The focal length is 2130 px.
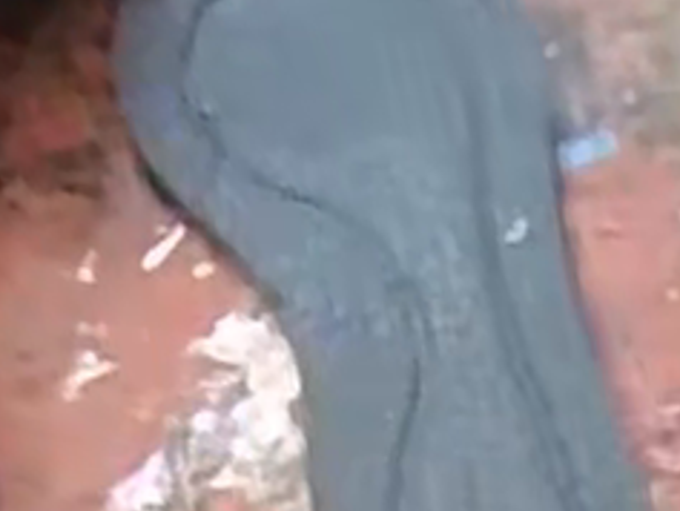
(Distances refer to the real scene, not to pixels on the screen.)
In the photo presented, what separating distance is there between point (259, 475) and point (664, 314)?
82 mm

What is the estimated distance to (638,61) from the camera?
1.482 feet

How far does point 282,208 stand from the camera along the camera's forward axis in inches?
17.16

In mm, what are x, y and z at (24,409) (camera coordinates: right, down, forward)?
(-60, 30, 417)

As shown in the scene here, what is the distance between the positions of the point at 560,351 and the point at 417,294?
3.3cm

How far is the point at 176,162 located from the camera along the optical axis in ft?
1.482

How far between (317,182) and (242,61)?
3.9 centimetres

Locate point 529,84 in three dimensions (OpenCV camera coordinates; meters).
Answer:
(0.040, -0.036, 0.449)

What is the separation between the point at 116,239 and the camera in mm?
444

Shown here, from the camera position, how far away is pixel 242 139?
1.476 feet

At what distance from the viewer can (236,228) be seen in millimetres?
437

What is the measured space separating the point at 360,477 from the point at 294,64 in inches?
4.69

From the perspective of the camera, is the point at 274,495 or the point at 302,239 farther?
the point at 302,239

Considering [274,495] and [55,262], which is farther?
[55,262]

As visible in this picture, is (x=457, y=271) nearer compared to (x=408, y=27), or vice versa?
(x=457, y=271)

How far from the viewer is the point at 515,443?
371mm

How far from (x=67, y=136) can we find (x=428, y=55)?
8.0 cm

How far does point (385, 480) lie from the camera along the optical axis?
14.58 inches

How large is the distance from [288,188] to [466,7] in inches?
2.38

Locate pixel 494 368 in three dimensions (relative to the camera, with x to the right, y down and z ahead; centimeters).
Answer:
(2.8, 2.1, 38.7)

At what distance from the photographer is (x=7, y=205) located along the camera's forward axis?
1.495 feet
